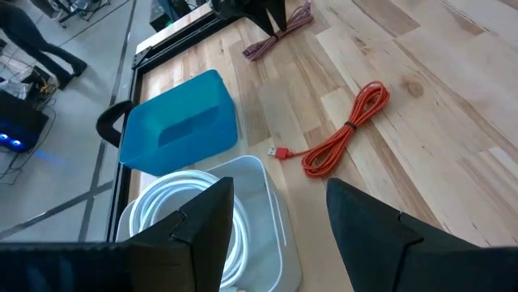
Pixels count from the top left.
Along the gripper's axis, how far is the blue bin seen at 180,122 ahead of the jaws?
approx. 395 millimeters

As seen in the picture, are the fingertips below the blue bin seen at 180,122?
yes

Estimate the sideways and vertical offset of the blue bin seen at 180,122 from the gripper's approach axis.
167 millimeters to the left, then 69 millimeters down

